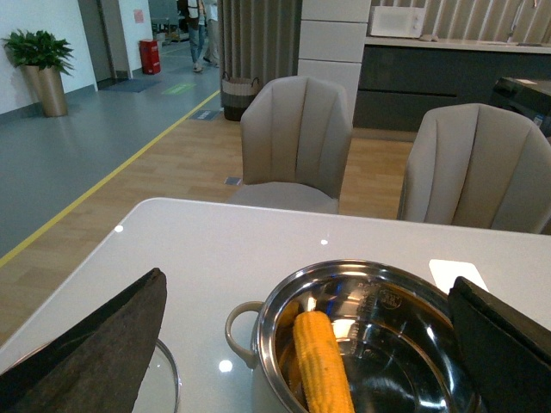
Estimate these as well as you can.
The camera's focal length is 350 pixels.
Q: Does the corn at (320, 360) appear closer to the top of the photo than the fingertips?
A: No.
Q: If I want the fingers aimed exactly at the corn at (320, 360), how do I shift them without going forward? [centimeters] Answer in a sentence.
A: The offset is 3.9 cm right and 24.7 cm down.
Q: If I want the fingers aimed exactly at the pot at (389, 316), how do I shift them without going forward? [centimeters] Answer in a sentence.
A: The offset is 13.4 cm right and 25.7 cm down.
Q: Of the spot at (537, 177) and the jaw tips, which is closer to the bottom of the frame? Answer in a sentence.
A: The jaw tips are closer to the bottom edge than the spot at (537, 177).
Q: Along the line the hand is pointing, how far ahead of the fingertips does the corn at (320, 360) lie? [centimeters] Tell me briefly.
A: 15.6 cm or so.
